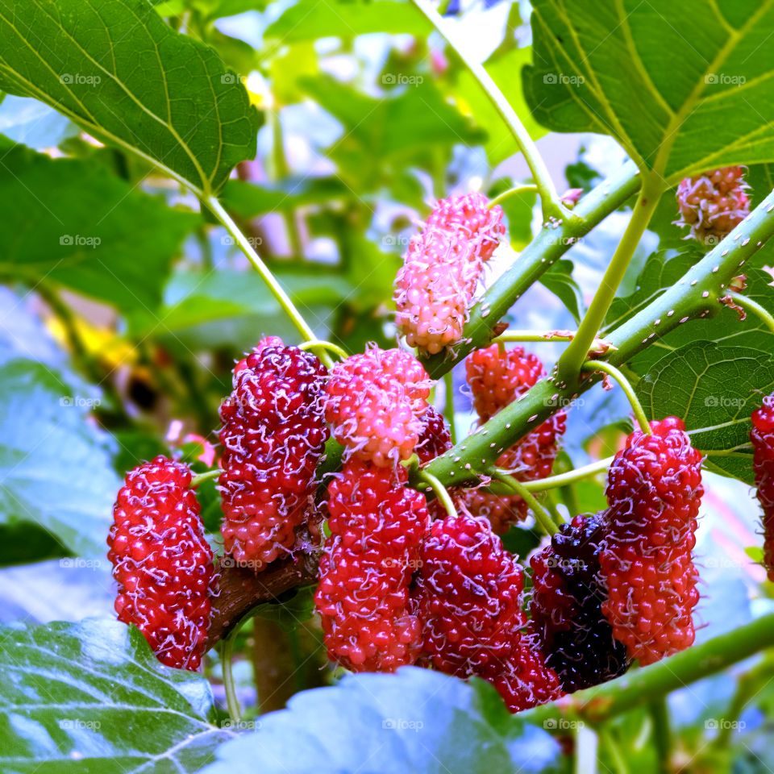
> Estimate the camera's range to the pink unripe mulberry located at (445, 271).
6.6 inches
> How far back from the lens is point (102, 105)?
7.2 inches
> Looking at this photo, what's the depth of the green stem located at (534, 266)?
6.8 inches
> Quick one: depth of the red mulberry located at (653, 540)?
6.0 inches
